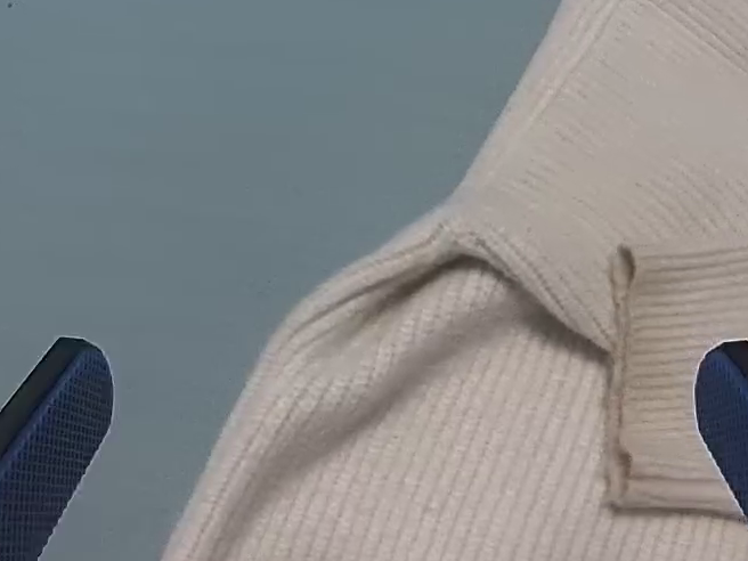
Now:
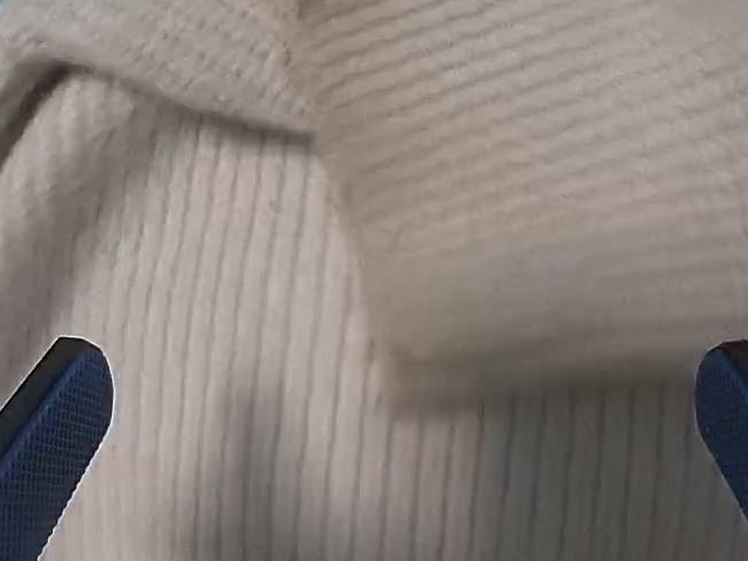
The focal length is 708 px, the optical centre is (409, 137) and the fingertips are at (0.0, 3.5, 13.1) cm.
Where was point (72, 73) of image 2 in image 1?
[477, 266]
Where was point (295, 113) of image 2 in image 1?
[605, 336]
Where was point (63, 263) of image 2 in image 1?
[415, 377]
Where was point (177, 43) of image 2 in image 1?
[562, 279]
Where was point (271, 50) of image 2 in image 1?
[607, 300]
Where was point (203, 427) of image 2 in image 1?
[482, 497]
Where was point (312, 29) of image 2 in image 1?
[635, 297]
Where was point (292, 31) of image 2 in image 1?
[621, 294]
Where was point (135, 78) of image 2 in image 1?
[529, 288]
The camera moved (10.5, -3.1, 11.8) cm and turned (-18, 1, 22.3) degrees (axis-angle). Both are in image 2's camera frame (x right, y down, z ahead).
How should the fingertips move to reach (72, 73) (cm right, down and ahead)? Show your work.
In image 1: (477, 266)
Lens distortion: too large to triangulate
Depth by eye ≈ 15.4 cm
Right of the camera ≈ -8.0 cm
Down from the camera ≈ -1.5 cm
From the fingertips = (right, down, depth) - fingertips = (-8.0, -1.5, 15.4) - (0.0, 3.5, 13.1) = (-8.0, -5.0, 2.3) cm
Between the fingers? no
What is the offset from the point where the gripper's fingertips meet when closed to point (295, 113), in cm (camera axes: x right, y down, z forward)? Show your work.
In image 1: (605, 336)
Lens distortion: large, but it has little effect on this depth
Without the rotation = (605, 336) rotated by (18, -1, -22.3) degrees = (605, 30)
Disparity in x = 605 - 295 = 310 px
Pixels from centre = 605 - 409 = 196 px
Depth = (focal length · move right - pixels from centre · move ahead) / disparity = (708 · 10.5 - 196 · 11.8) / 310 = (7434 - 2312.8) / 310 = 5121.2 / 310 = 16.5 cm
Right of the camera = (x - centre x) · depth / focal length = (295 - 409) · 16.5 / 708 = -2.7 cm
Down from the camera = (y - centre y) · depth / focal length = (113 - 137) · 16.5 / 708 = -0.6 cm
From the fingertips = (right, down, depth) - fingertips = (-2.7, -0.6, 16.5) - (0.0, 3.5, 13.1) = (-2.7, -4.1, 3.4) cm
Between the fingers? no
